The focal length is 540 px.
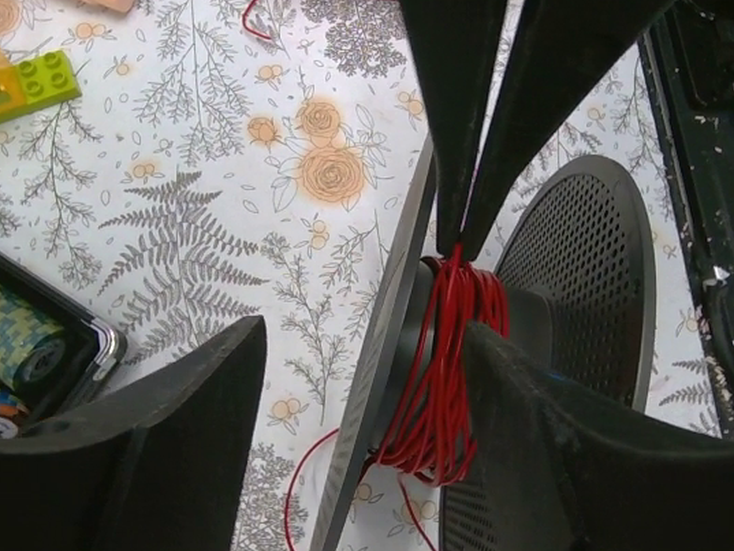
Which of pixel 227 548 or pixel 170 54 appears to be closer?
pixel 227 548

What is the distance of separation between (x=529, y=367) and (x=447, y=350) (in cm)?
8.5

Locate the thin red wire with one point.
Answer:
[447, 360]

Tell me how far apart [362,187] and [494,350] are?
0.825ft

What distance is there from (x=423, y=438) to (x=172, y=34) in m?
0.329

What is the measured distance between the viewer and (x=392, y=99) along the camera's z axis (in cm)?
37.3

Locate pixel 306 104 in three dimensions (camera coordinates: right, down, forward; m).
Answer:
(-0.041, -0.117, 0.367)

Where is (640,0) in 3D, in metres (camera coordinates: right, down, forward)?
(0.040, -0.041, 0.078)

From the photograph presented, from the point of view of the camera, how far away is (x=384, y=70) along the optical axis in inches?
14.89

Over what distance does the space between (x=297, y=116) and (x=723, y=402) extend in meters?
0.336

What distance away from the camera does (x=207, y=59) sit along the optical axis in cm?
37.0

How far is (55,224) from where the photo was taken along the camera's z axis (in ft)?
1.091

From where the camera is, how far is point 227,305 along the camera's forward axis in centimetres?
32.8

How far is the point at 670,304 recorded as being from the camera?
1.146 ft

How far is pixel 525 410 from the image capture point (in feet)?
0.286

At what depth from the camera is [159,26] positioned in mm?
374

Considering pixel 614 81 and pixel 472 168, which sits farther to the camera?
pixel 614 81

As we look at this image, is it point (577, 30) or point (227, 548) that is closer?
point (577, 30)
